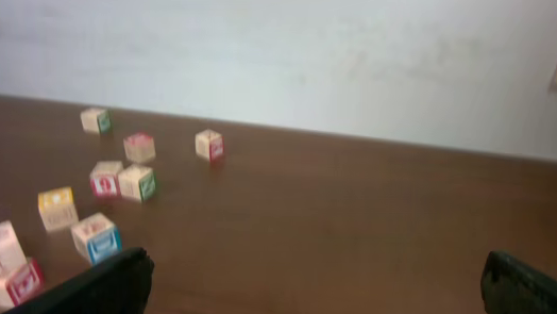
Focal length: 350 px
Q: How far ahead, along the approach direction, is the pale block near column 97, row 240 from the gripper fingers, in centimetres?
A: Roughly 18.8 centimeters.
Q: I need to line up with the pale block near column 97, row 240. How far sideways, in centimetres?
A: Left 21.3 centimeters.
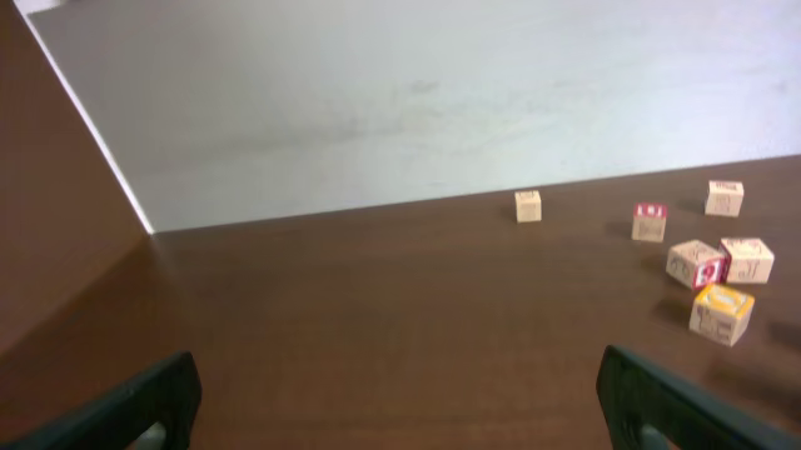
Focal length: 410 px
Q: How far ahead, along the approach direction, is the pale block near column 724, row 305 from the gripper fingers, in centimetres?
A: Roughly 17.8 centimeters.
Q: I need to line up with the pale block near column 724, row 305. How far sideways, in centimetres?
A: Right 24.6 centimeters.
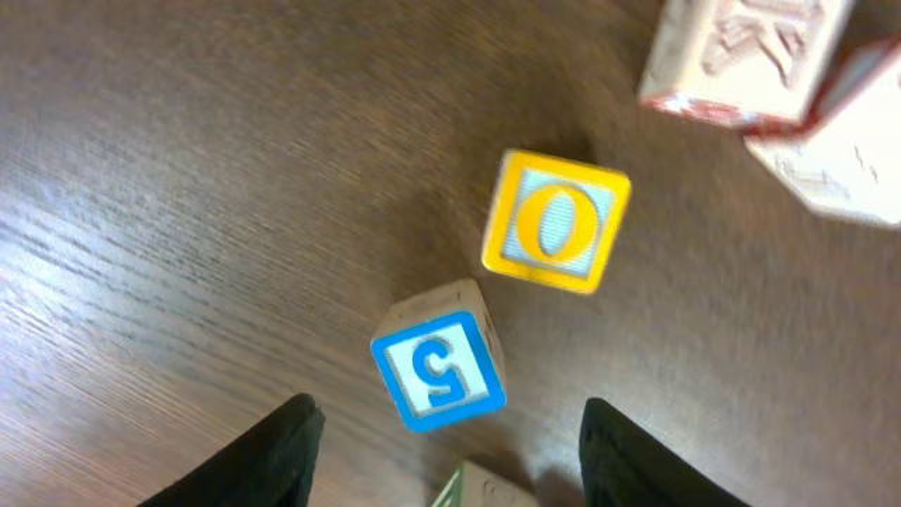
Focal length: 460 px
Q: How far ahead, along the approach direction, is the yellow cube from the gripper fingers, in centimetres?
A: Roughly 3.5 centimeters.
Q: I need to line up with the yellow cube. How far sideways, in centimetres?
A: Right 2.8 centimeters.
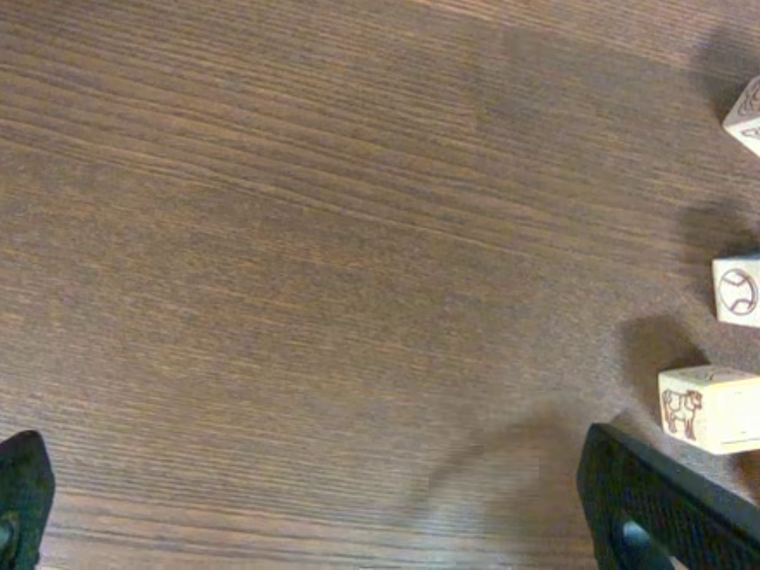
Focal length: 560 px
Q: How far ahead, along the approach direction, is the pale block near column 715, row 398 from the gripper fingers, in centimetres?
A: Roughly 11.9 centimeters.
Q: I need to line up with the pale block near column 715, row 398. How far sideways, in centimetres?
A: Right 17.2 centimeters.
